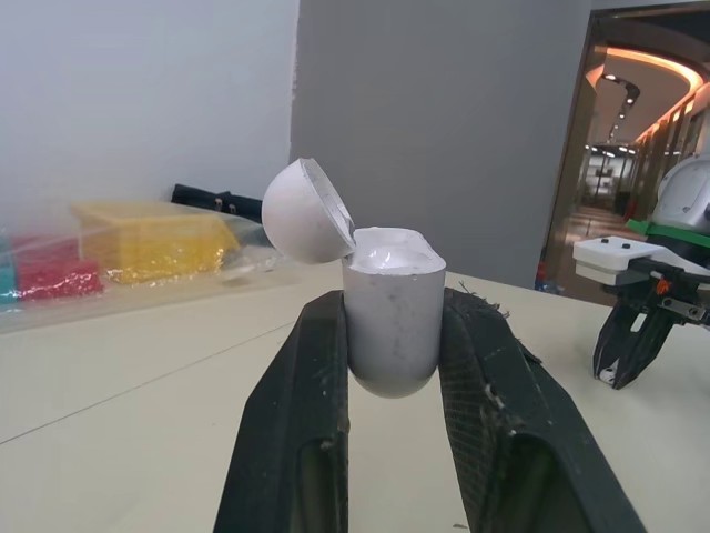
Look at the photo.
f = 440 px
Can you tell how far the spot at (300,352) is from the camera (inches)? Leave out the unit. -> 2.8
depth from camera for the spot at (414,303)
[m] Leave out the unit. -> 0.080
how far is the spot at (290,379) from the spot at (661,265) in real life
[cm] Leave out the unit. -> 29.1
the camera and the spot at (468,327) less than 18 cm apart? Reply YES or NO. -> YES
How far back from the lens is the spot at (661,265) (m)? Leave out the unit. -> 0.273
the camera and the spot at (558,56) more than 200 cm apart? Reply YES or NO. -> NO
